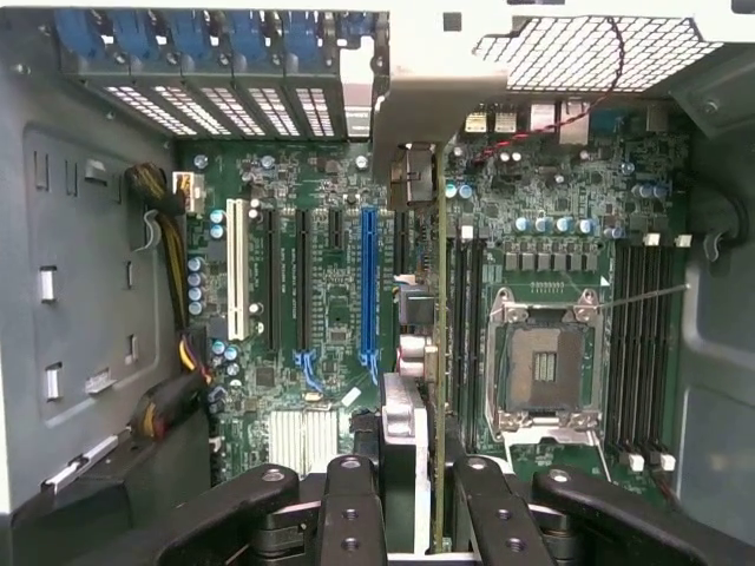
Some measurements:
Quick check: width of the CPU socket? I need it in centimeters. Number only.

7.8

